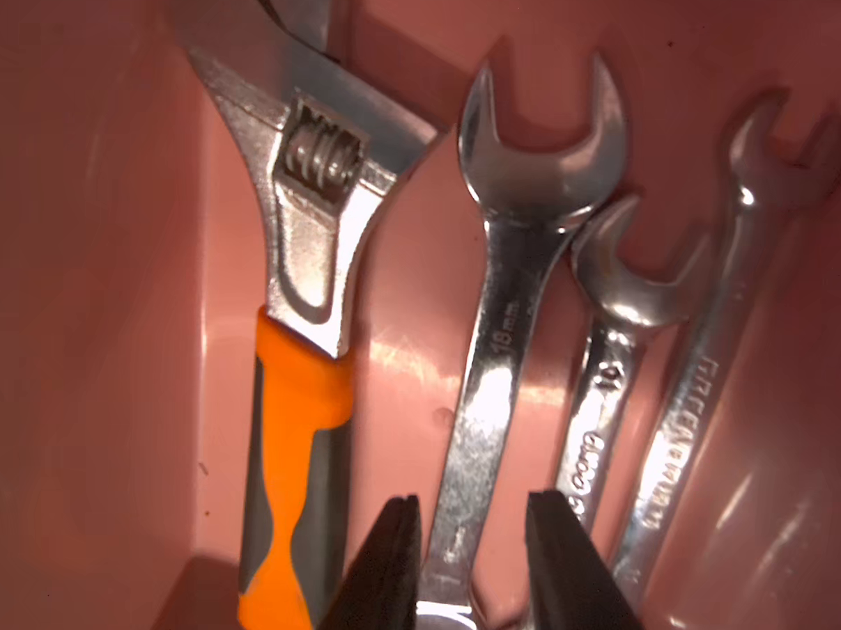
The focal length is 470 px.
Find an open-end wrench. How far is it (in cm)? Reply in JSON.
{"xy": [536, 193], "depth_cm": 10.0}
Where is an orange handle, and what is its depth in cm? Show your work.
Location: (295, 518)
Edge pixels: (247, 481), (348, 488)
Span in the image = √((348 − 247)² + (488 − 481)²) = 101 px
Actual span ≈ 2.4 cm
Depth = focal length × actual span ÷ span in the image = 470 × 2.4 ÷ 101 = 11.2 cm
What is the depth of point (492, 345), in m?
0.112
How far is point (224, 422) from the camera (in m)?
0.126
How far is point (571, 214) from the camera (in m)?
0.100
